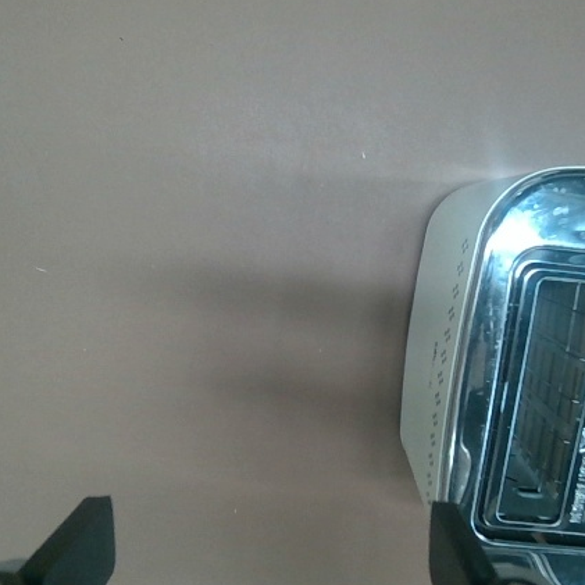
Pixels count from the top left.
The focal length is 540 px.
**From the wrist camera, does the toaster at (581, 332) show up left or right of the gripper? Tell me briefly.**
That's right.

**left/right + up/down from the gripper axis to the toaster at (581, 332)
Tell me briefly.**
Move the gripper 16.1 cm right and 3.6 cm up.

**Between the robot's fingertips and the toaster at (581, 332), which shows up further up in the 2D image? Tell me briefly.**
The toaster at (581, 332) is further up in the 2D image.

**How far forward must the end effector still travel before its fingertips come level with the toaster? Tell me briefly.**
Something like 13.6 cm.

